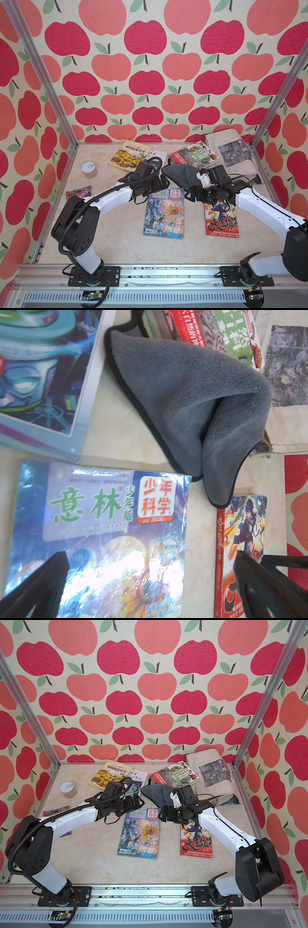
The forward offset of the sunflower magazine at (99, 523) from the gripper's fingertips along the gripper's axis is 0.069 metres.
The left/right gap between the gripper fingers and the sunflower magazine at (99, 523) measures 0.053 metres to the left.
